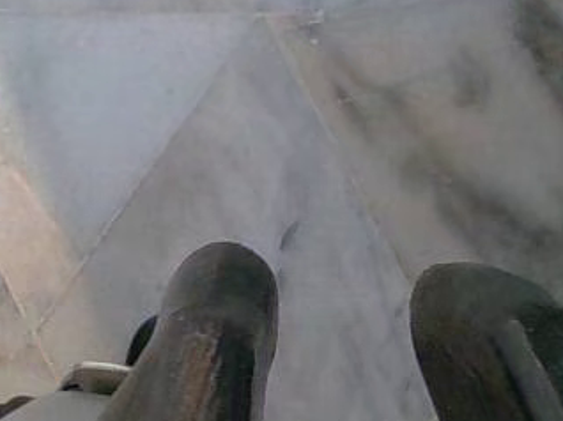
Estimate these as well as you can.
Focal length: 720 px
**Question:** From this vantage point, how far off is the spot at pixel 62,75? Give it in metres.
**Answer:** 0.644 m

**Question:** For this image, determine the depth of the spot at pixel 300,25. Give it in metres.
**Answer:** 0.659 m

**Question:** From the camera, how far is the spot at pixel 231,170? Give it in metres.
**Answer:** 0.647 m

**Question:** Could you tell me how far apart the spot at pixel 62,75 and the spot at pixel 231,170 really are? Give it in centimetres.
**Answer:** 17.5 cm

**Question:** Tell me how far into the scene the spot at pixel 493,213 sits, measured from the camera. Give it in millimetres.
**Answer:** 662 mm

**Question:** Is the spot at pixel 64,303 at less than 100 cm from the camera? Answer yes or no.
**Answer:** yes

